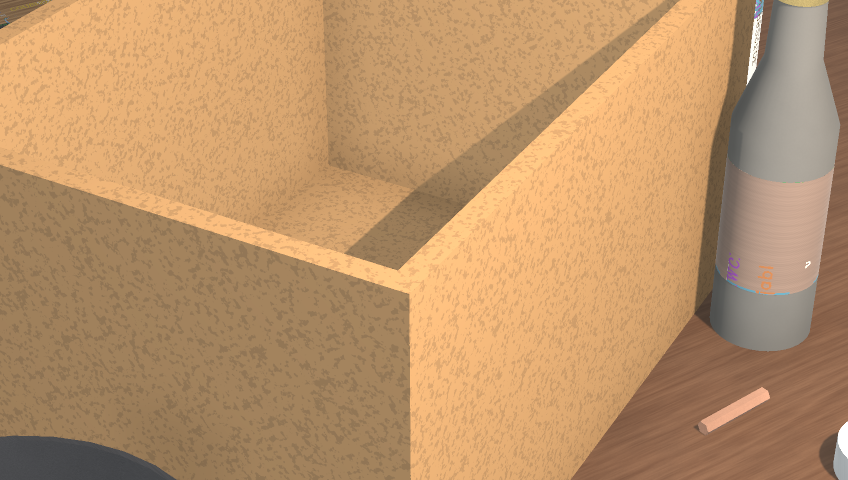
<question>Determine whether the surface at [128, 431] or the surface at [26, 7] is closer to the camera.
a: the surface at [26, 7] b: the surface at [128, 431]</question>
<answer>b</answer>
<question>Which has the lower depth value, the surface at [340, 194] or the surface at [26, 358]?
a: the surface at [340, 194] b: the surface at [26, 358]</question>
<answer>b</answer>
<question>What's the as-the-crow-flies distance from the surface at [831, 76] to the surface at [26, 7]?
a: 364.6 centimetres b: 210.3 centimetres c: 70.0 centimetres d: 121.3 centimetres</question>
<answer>b</answer>
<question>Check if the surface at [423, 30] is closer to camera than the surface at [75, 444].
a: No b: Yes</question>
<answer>a</answer>
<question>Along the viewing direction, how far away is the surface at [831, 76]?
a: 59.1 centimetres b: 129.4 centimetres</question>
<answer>b</answer>
